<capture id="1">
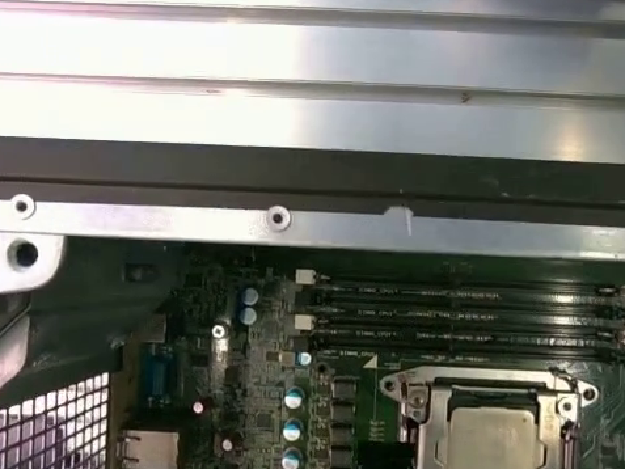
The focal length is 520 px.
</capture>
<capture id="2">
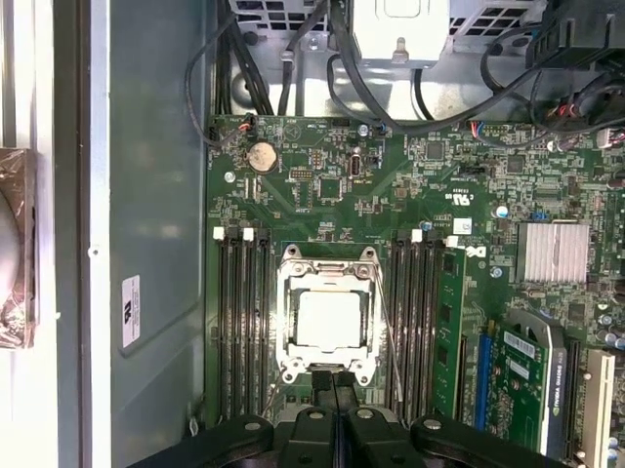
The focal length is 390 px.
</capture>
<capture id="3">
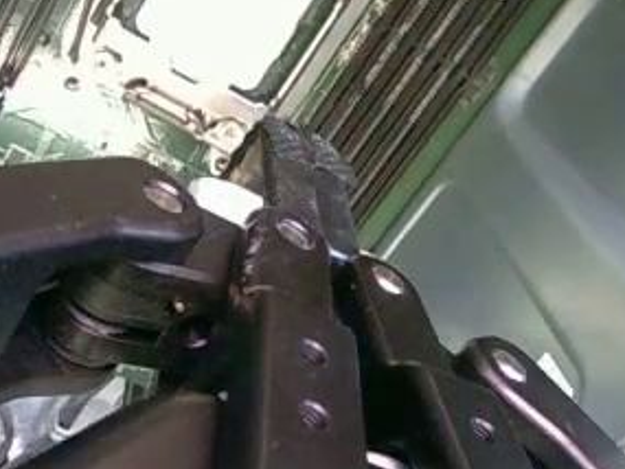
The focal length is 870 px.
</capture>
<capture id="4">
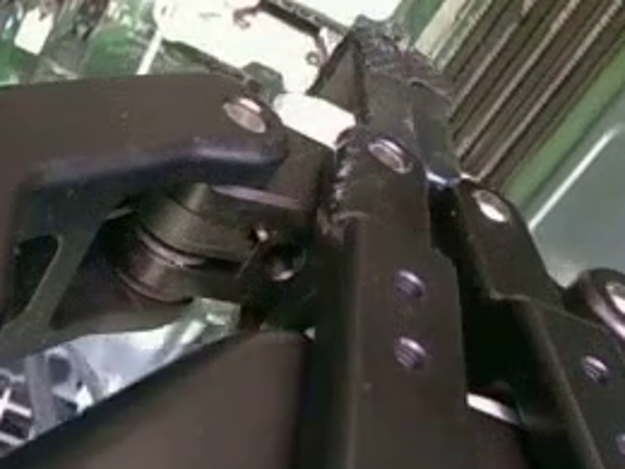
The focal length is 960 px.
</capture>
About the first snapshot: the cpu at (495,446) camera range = 226mm
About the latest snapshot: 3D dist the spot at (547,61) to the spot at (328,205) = 164mm
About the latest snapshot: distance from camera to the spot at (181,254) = 109mm
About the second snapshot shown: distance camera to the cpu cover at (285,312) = 282mm
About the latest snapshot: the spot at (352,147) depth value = 122mm
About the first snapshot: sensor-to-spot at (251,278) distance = 250mm
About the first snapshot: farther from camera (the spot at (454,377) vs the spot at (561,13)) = the spot at (561,13)
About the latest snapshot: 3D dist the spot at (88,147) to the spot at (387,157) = 45mm
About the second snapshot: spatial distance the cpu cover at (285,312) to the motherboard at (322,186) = 95mm
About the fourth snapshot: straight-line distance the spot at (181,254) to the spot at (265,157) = 15mm
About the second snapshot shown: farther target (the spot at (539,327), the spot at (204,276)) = the spot at (204,276)
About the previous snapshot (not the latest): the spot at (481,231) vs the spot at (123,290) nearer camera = the spot at (123,290)
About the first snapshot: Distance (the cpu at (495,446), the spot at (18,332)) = 198mm
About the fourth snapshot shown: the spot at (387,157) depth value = 126mm
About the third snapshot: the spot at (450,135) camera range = 296mm
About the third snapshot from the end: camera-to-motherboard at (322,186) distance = 279mm
